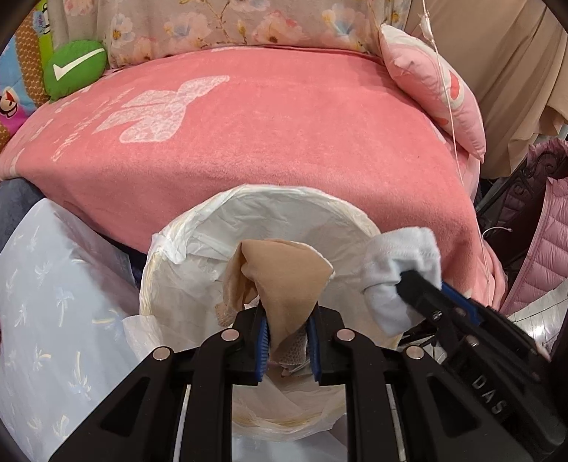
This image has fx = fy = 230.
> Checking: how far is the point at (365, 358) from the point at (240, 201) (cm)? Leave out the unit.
22.6
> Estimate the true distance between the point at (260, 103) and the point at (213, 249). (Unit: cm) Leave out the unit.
24.9
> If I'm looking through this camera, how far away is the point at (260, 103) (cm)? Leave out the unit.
33.8
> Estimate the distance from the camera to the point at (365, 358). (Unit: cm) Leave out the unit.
6.3
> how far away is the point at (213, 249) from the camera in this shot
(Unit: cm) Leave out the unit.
27.2
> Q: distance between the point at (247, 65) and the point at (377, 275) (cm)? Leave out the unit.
57.6
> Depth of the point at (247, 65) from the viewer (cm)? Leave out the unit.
46.2
